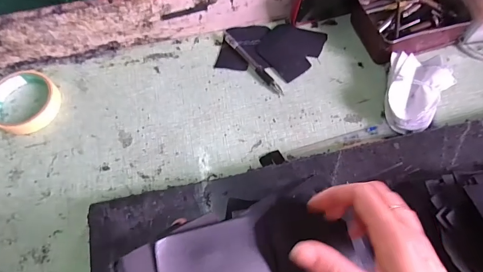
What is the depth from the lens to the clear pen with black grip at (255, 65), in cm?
45.7
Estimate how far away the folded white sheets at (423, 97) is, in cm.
41.8
